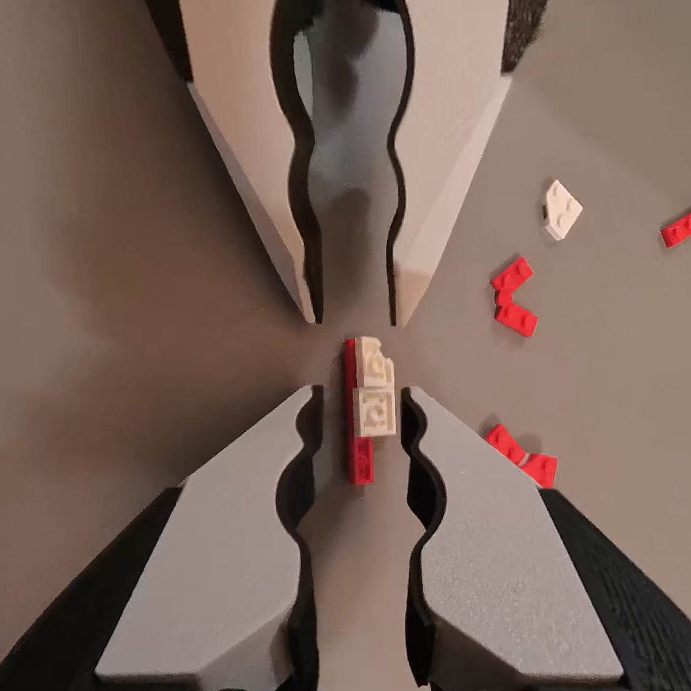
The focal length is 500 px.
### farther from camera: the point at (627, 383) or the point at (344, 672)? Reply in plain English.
The point at (627, 383) lies farther out.

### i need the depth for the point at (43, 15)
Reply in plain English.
Estimated at 16.0 cm.

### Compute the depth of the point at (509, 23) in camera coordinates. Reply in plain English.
Roughly 11.0 cm from the viewpoint.

